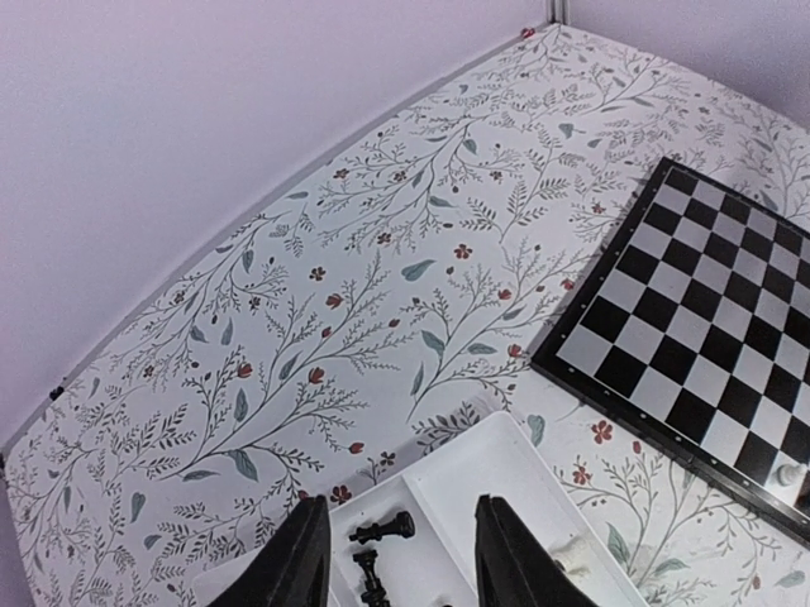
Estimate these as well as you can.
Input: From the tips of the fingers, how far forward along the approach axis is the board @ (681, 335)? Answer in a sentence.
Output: In the pointing direction, the distance still to close between the jaws and the board is 18.2 centimeters.
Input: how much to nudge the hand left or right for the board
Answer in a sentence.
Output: The lateral offset of the board from the gripper fingertips is 21.4 centimeters to the right.
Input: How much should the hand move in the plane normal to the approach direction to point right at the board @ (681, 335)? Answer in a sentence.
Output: Aligning the claw with the board @ (681, 335) in the gripper's own frame takes 21.4 centimeters to the right and 6.2 centimeters down.
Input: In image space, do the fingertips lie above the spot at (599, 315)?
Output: No.
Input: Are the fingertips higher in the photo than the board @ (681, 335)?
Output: No.
